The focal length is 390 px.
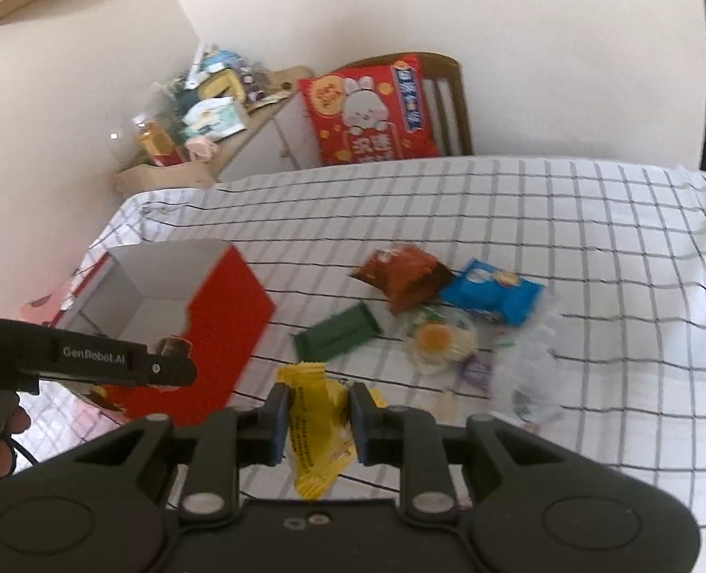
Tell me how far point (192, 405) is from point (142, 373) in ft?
0.63

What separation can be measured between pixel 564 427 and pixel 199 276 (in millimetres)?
434

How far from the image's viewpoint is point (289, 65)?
1126 mm

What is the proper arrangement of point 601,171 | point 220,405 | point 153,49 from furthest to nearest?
point 153,49, point 601,171, point 220,405

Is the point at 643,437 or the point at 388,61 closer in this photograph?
the point at 643,437

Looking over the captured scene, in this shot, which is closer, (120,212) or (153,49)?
(120,212)

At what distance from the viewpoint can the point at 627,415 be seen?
24.6 cm

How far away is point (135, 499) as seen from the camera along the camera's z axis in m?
0.05

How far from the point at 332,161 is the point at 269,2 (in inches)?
22.43

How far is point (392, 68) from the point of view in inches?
37.89

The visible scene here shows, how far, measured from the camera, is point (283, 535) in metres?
0.05

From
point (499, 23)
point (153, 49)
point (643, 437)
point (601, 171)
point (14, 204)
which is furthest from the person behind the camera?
point (153, 49)

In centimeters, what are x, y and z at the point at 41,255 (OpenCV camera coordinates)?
(-72.2, -8.2, 69.5)

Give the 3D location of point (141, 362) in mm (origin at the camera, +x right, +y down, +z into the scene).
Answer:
(-104, 37, 169)

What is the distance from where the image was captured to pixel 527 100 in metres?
0.98

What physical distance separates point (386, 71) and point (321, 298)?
0.81 m

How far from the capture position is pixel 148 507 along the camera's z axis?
49 mm

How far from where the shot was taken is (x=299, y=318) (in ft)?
1.44

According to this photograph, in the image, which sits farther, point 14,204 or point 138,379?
point 14,204

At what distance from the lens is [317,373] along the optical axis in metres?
0.13

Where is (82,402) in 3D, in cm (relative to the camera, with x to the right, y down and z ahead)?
(-38.2, 16.4, 43.9)

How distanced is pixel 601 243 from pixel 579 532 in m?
0.42

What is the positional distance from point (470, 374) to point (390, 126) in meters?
0.89
